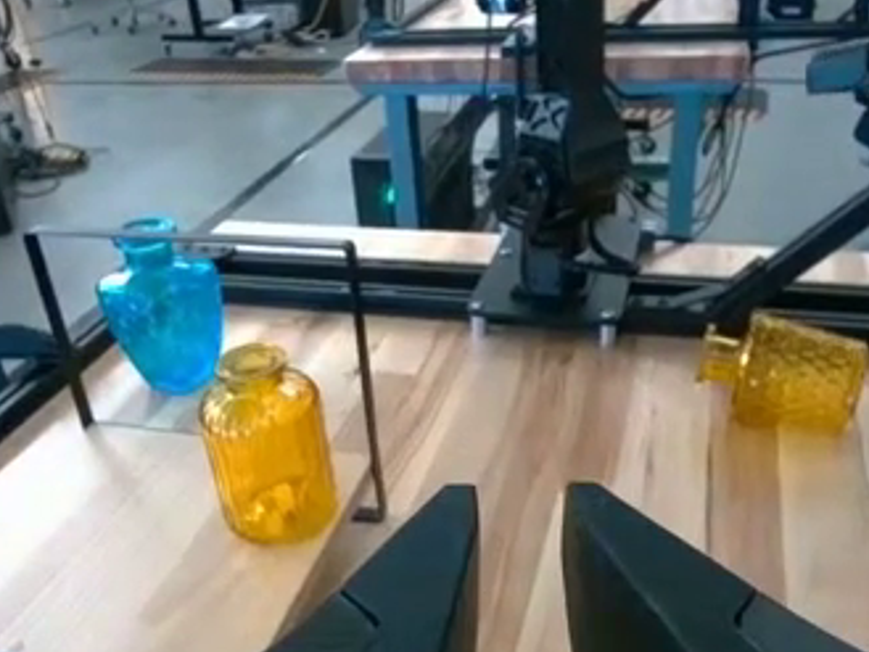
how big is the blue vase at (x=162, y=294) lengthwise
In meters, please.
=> 0.115
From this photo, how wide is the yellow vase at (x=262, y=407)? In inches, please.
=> 2.3
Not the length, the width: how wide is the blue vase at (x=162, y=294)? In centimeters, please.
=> 8.1
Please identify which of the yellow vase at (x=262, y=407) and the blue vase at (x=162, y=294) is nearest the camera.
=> yellow vase
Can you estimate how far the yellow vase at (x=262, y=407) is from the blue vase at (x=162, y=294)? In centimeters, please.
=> 24.5
